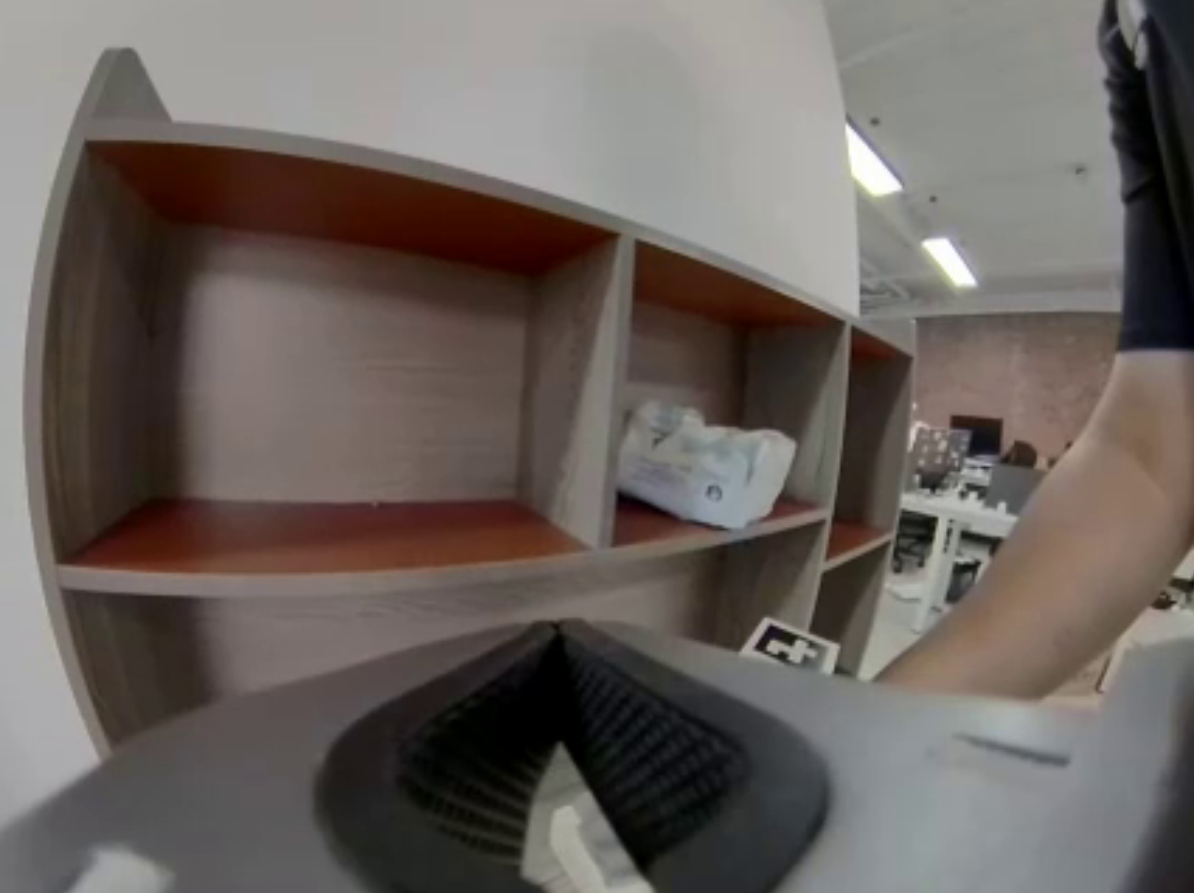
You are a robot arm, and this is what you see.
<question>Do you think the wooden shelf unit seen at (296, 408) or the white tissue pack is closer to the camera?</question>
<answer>The wooden shelf unit</answer>
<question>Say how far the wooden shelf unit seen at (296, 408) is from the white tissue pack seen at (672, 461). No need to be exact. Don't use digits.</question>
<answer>Thirty-one centimetres</answer>
